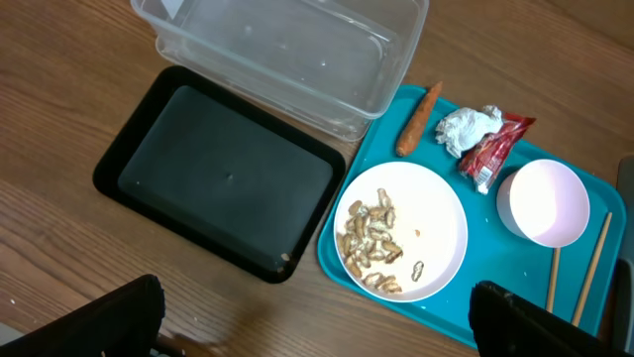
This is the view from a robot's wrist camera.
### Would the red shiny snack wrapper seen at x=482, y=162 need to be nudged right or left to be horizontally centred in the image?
left

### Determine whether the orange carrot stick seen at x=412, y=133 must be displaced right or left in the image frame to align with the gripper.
left

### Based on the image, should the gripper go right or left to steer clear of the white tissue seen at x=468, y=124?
left

